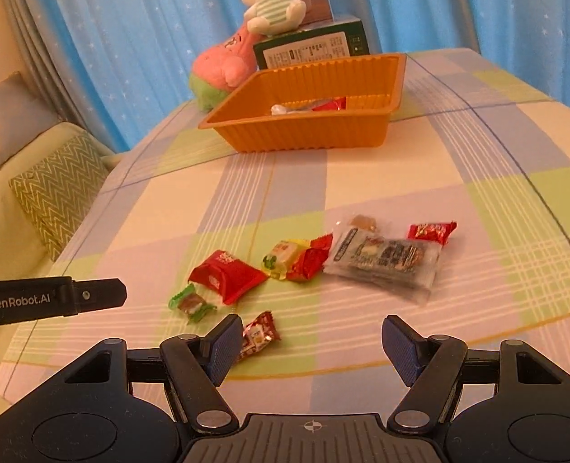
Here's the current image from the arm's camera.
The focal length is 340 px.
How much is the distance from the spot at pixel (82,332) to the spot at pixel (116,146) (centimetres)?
137.5 centimetres

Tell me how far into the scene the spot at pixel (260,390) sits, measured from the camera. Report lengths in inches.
8.4 inches

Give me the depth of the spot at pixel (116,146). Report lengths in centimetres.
144.3 centimetres

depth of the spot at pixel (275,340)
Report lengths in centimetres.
23.8 centimetres

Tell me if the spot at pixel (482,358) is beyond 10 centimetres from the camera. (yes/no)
no

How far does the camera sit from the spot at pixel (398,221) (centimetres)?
29.6 centimetres

